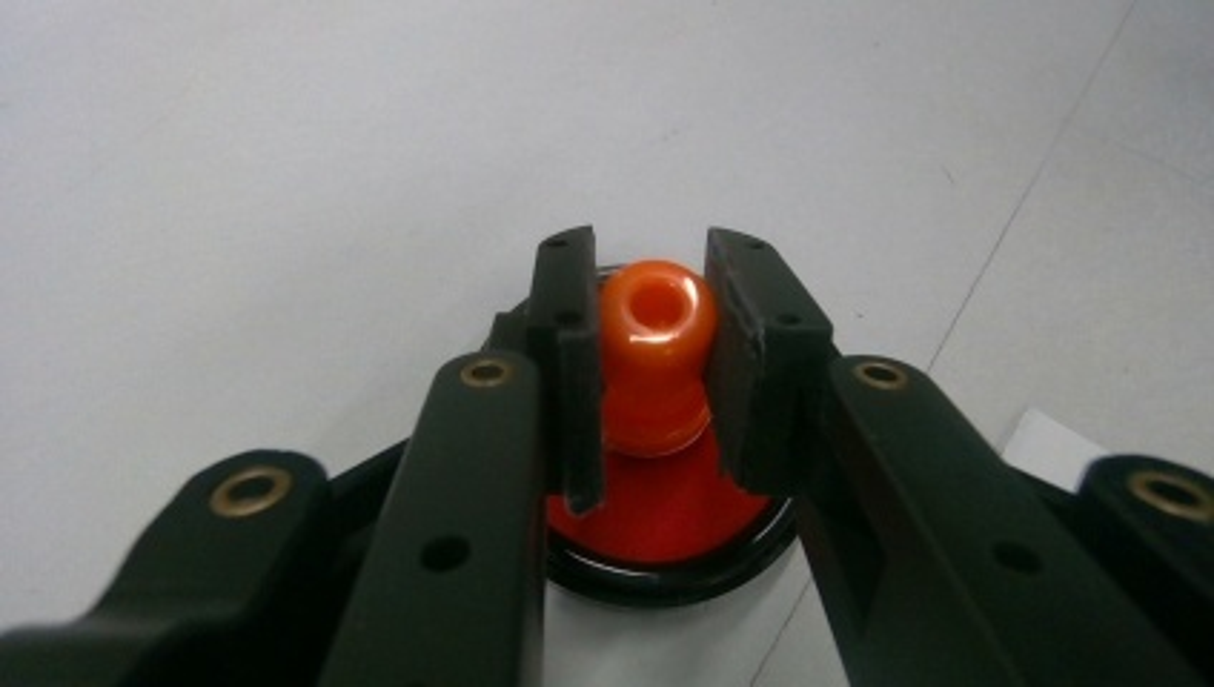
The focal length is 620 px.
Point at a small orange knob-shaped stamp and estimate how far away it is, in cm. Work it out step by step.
Position in the image: (654, 299)
Edges: (657, 261), (657, 456)
Apparent size = 456 - 261 = 195 px
True size ~ 3.2 cm
Distance = focal length * true size / apparent size = 620 * 3.2 / 195 = 10.2 cm
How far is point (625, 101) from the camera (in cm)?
17.5
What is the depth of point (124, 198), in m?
0.146
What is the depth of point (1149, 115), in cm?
18.6
